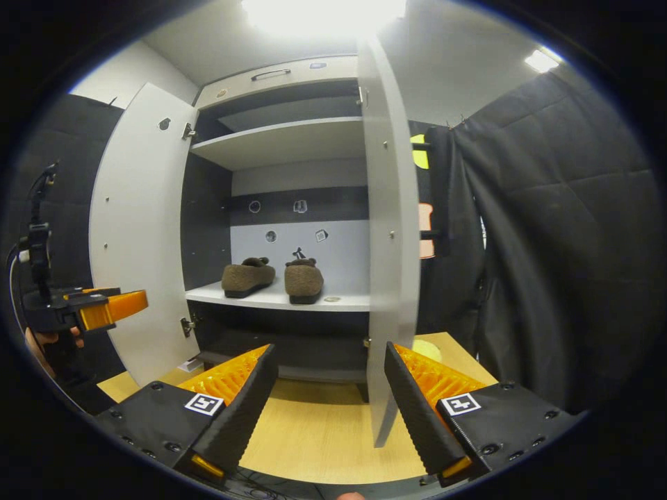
the point at (227, 193) distance from lens: 0.70 metres
farther from lens, the point at (176, 178) or the point at (260, 171): the point at (260, 171)
the point at (343, 132) distance from lens: 0.49 metres
the point at (299, 342) camera depth: 0.57 metres
the point at (227, 193) → the point at (299, 342) length: 0.60 metres
more distant: the point at (316, 94) or the point at (358, 192): the point at (358, 192)
